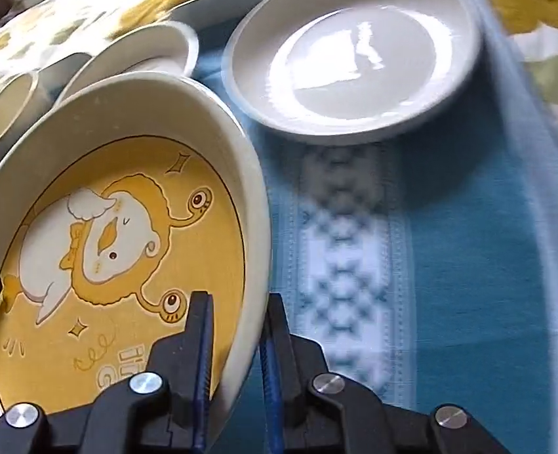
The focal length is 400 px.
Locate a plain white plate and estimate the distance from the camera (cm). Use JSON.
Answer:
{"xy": [355, 58], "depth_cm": 27.0}

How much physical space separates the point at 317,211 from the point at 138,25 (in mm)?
756

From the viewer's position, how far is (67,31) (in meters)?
0.91

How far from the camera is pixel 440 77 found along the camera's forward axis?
215mm

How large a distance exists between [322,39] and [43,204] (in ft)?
0.76

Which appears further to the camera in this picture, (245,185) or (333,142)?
(333,142)

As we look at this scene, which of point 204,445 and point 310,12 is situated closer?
point 204,445

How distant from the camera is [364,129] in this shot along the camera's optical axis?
0.686 feet

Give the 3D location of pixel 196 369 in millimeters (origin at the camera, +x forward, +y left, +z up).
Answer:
(88, 18, -33)

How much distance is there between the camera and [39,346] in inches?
6.51

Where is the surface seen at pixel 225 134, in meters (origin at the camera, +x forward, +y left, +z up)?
(0.126, 0.017, 0.030)

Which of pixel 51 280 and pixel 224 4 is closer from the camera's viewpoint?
pixel 51 280

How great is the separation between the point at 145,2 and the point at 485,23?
0.83 meters

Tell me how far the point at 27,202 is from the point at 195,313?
15.6cm

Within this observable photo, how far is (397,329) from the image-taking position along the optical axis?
0.621 ft

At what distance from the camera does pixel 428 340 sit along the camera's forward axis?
0.18 m

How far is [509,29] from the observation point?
1.402 ft

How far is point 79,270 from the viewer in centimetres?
17.3
